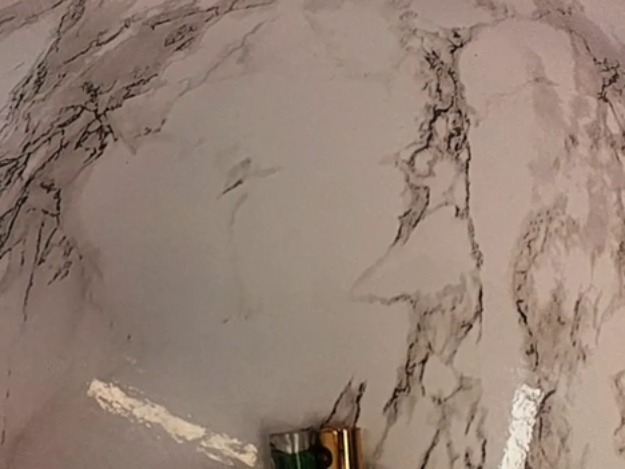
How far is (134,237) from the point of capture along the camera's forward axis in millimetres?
121

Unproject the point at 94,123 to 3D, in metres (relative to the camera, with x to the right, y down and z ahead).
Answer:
(-0.074, -0.039, 0.139)

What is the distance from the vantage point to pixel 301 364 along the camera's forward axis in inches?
4.24

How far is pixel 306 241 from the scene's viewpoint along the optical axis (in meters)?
0.122

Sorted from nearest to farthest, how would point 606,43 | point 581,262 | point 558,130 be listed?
point 581,262
point 558,130
point 606,43

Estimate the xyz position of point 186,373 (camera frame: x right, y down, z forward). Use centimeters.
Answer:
(-3.2, 3.4, 10.6)

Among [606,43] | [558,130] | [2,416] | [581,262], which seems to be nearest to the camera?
[2,416]

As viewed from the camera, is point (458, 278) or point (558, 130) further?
point (558, 130)

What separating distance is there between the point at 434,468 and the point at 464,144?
0.319 feet

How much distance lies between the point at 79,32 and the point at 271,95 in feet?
0.314

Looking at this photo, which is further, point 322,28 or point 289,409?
point 322,28

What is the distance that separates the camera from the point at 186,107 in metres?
0.142

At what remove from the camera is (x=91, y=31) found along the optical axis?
0.161 m

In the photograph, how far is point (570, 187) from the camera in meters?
0.133

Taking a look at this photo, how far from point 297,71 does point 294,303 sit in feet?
0.270

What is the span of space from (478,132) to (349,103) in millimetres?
44

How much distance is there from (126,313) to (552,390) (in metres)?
0.117

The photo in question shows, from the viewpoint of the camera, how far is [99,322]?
0.110 meters

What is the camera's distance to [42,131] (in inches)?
5.44

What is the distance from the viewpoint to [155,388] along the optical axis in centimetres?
10.4

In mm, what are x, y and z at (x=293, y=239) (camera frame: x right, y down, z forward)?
(-5, 1, 122)

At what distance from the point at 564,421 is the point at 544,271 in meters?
0.044
